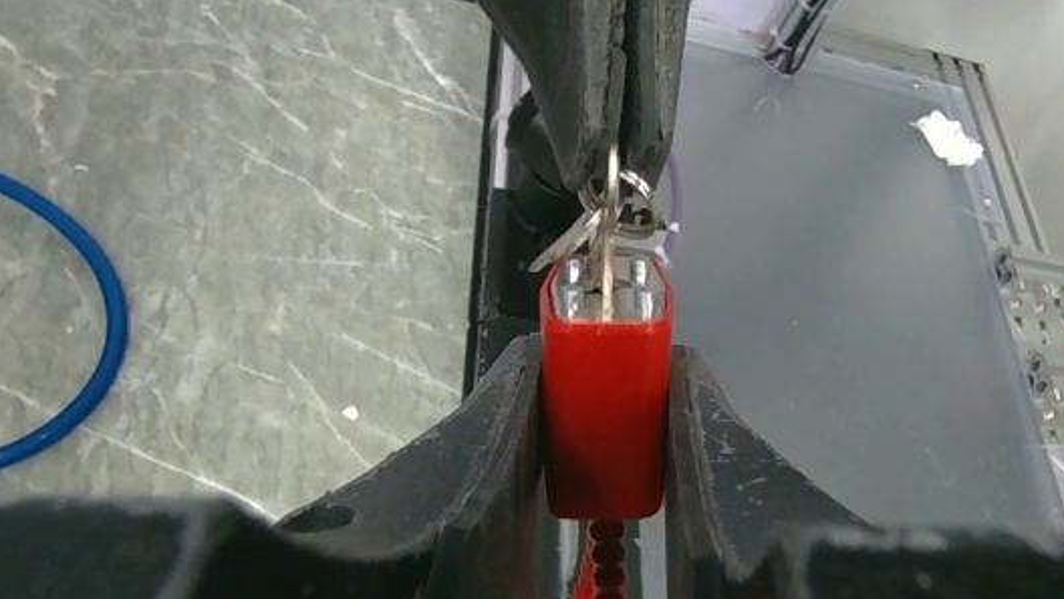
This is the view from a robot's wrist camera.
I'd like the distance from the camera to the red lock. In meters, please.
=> 0.122m
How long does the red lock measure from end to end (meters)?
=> 0.031m
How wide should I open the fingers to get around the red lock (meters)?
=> 0.018m
